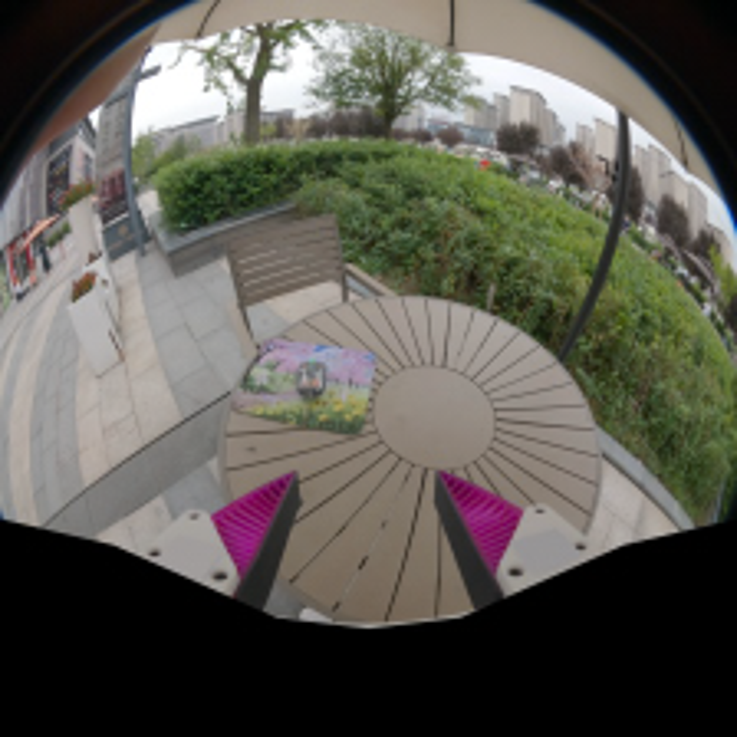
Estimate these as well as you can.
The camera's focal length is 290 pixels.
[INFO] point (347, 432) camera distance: 1.7 ft
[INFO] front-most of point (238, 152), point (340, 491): point (340, 491)
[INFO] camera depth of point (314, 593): 1.0 ft
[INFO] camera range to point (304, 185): 8.5 ft
